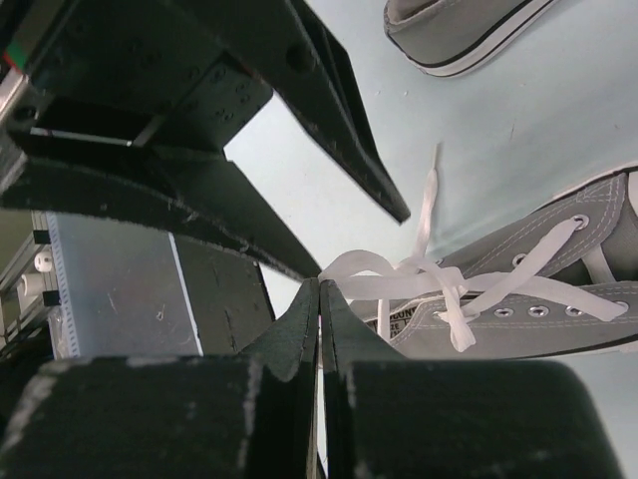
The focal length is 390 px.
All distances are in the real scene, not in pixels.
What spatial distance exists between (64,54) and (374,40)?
271 millimetres

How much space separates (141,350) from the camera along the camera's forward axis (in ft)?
1.757

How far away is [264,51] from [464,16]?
0.167 m

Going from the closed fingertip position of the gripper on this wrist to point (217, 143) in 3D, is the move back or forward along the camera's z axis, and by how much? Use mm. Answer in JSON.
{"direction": "forward", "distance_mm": 28}

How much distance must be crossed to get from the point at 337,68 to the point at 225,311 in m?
0.323

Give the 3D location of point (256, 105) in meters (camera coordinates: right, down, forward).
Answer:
(-0.029, -0.060, 0.171)

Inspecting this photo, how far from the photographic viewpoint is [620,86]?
0.219 meters

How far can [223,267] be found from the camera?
1.404 ft

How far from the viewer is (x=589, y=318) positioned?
19.3 cm

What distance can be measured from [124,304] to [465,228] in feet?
1.626

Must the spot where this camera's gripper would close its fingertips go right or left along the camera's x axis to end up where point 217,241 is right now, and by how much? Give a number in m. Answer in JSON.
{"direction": "left", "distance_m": 0.039}

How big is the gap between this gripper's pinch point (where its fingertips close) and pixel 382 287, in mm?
39

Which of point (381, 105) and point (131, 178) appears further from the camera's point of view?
point (381, 105)

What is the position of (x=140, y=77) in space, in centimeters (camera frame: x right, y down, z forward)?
(-5.5, -4.9, 11.6)

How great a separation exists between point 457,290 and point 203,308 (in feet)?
1.078

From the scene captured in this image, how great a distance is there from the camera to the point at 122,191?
0.123 meters

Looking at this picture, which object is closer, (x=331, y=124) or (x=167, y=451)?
(x=167, y=451)

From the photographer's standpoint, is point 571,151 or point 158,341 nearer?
point 571,151

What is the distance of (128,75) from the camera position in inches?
4.42

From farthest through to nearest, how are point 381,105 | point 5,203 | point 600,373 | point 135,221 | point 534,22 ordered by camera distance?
1. point 381,105
2. point 534,22
3. point 600,373
4. point 135,221
5. point 5,203

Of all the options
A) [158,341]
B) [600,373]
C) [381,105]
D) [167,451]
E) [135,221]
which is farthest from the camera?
[158,341]

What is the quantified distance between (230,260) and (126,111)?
295 millimetres

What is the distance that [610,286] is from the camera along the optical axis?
18.0cm

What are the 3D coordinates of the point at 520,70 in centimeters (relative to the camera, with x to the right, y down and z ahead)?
(12.8, -11.1, 25.0)

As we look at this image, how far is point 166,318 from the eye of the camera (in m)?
0.495

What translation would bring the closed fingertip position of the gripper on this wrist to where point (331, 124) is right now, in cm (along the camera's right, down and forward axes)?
(0.4, -5.5, -2.3)

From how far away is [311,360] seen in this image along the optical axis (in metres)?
0.076
